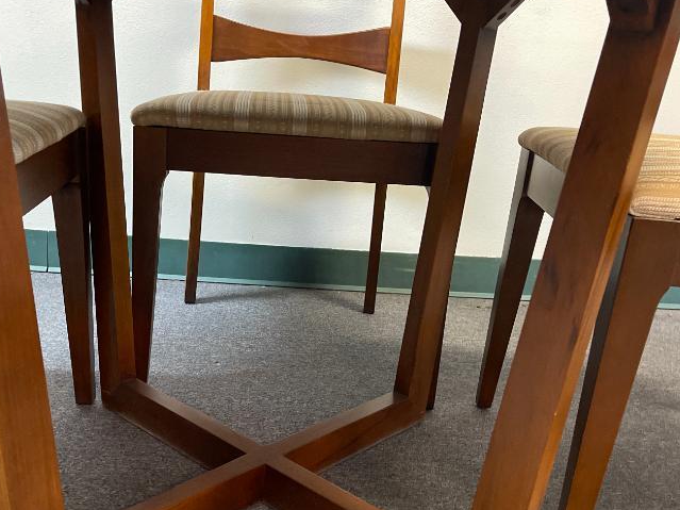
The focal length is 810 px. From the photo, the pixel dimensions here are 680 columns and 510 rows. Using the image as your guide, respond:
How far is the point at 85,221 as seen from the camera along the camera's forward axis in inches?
48.4

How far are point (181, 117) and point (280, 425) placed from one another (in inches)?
20.8

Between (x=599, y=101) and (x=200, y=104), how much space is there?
0.70 m

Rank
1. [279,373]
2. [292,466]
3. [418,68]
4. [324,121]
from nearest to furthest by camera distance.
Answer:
[292,466] < [324,121] < [279,373] < [418,68]

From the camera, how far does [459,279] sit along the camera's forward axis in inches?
87.8

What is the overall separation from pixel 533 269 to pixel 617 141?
159cm

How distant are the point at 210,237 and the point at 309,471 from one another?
1139 millimetres

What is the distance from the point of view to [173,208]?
2096mm

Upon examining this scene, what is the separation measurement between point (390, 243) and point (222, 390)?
862mm

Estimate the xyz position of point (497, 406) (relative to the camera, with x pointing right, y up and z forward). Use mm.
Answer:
(300, -290, 1563)

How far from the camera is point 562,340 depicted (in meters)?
0.81

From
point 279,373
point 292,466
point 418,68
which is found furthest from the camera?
point 418,68

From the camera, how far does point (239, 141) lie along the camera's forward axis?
1.31 meters

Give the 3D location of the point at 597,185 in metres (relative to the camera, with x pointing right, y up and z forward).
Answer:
(0.24, 0.06, 0.79)

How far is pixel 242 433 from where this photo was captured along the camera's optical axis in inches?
49.8

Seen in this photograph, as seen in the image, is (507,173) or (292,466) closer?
(292,466)

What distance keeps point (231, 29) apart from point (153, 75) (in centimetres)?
30

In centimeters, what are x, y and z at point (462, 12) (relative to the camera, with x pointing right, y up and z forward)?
(18, 37, 126)

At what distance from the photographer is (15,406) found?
768 mm

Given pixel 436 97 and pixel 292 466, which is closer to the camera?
pixel 292 466

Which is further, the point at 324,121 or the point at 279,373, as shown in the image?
the point at 279,373

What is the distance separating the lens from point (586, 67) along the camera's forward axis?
214 cm

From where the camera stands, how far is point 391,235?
2.19 metres
